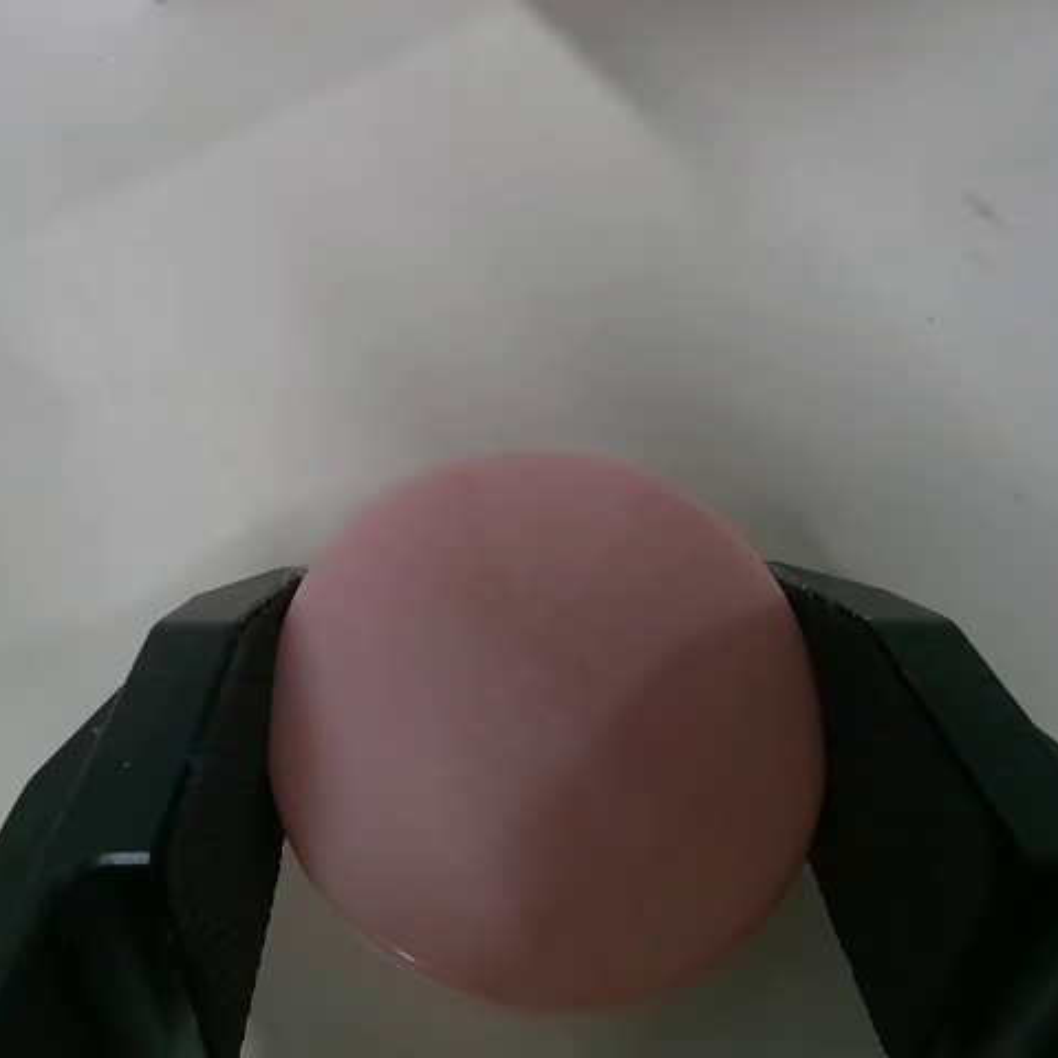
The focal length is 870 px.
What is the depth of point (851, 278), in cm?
12.3
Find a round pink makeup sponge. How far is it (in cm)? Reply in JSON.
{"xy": [549, 737], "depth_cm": 7.4}
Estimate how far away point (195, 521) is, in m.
0.11
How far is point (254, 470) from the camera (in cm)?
11.3
